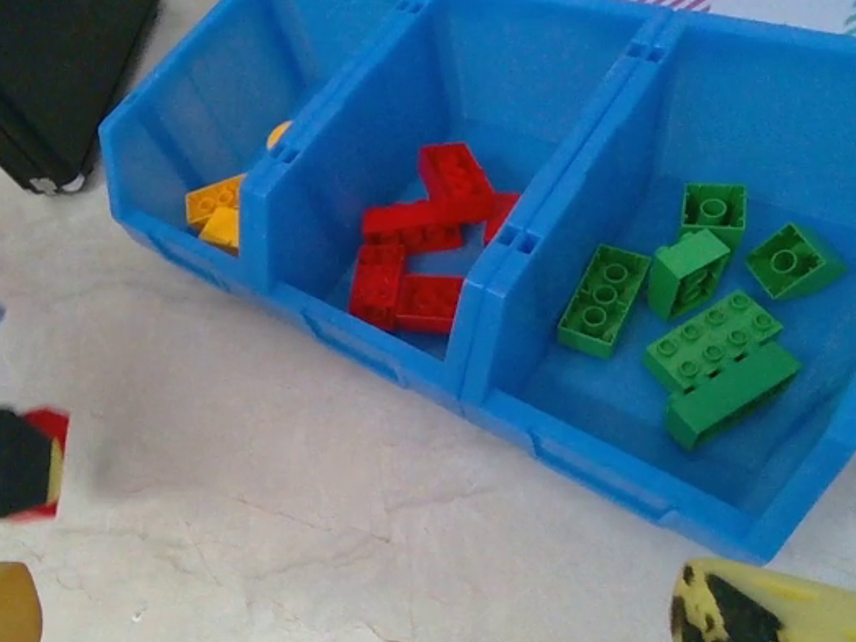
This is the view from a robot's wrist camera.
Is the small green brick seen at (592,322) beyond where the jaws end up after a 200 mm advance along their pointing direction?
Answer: yes
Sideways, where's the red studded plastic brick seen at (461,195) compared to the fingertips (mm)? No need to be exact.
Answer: 72 mm to the right
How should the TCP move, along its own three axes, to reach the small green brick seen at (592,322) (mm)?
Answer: 145 mm to the right, then 80 mm down, then 283 mm forward
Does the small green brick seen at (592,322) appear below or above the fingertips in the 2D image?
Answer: above
